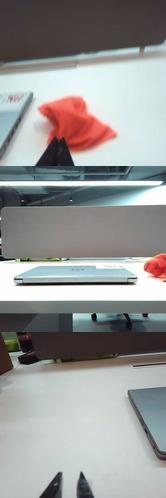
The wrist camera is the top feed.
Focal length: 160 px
**distance from camera to the rag at pixel x=75, y=124? Reply in plain English.**
The rag at pixel x=75, y=124 sits about 291 mm away.

**Which is farther out, the spot at pixel x=157, y=44 or the spot at pixel x=57, y=97? Reply in plain English.**
The farther one is the spot at pixel x=157, y=44.

**Estimate depth: the white worktop at pixel x=141, y=100. Reply in plain English.**
The white worktop at pixel x=141, y=100 sits about 408 mm away.

**How far into the scene is the spot at pixel x=132, y=157, counting from the camera? Reply in plain English.**
Its depth is about 263 mm.

**What's the camera depth reading for the spot at pixel x=135, y=133? Reply in plain English.**
Depth: 308 mm.

**What is the depth value of the spot at pixel x=20, y=69? Reply in plain English.**
I'd say 713 mm.

